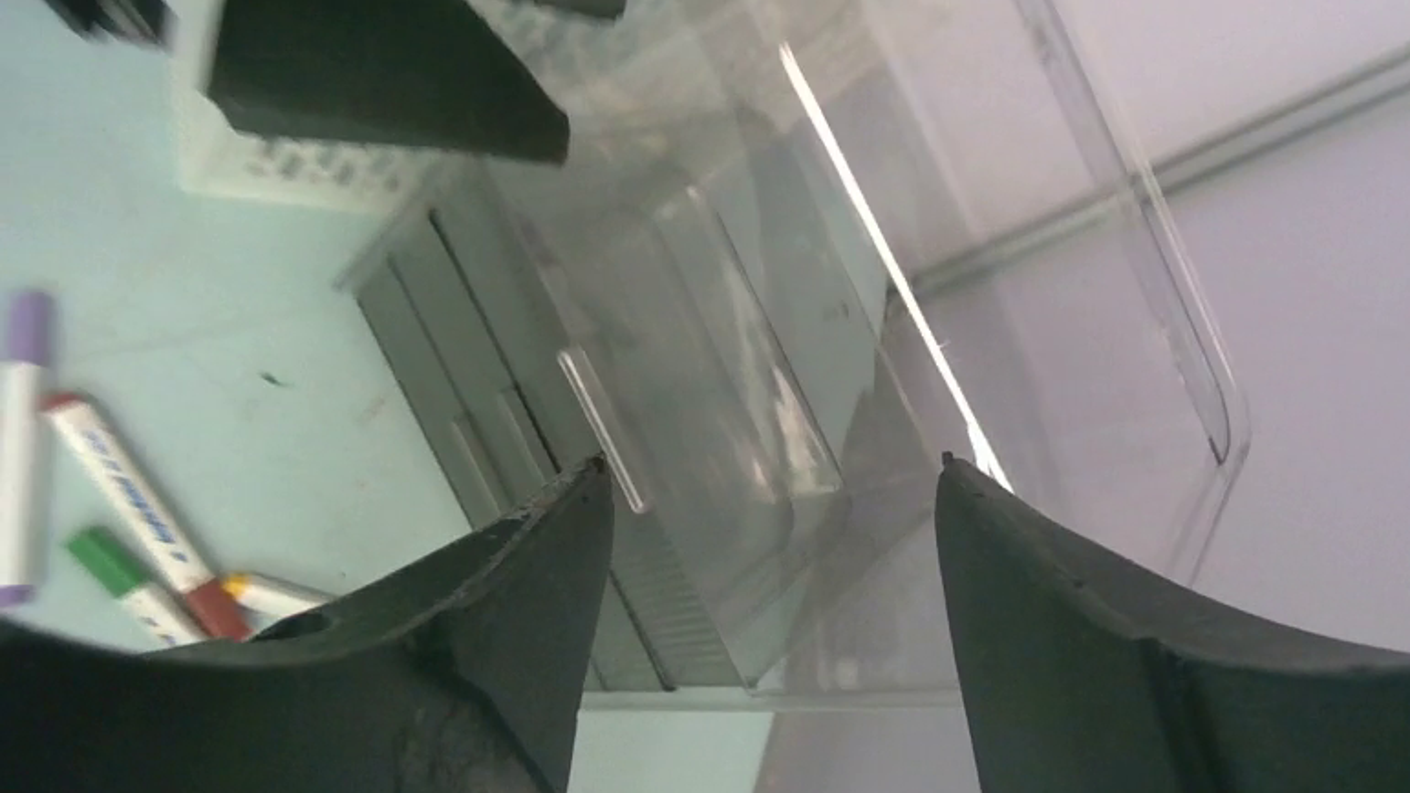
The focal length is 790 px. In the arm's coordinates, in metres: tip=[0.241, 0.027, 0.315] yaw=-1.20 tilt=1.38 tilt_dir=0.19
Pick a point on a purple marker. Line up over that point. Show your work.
Purple marker: pixel (24, 370)
Going straight down, the gripper lands at: (312, 617)
Error right in the image ≈ -0.123 m
Error up in the image ≈ 0.081 m
Image right, in the arm's axes = (cos(yaw), sin(yaw)) = (cos(-1.20), sin(-1.20)) = (0.362, -0.932)
Image up, in the arm's axes = (-sin(yaw), cos(yaw)) = (0.932, 0.362)
Move = error right · image right + error up · image up = -0.123 · (0.362, -0.932) + 0.081 · (0.932, 0.362) = (0.031, 0.144) m
New position = tip + move = (0.241, 0.027) + (0.031, 0.144) = (0.272, 0.171) m
Distance to move = √(0.031² + 0.144²) = 0.147 m
Already lined up (within 0.02 m)? 0.147 ≥ 0.02, so no
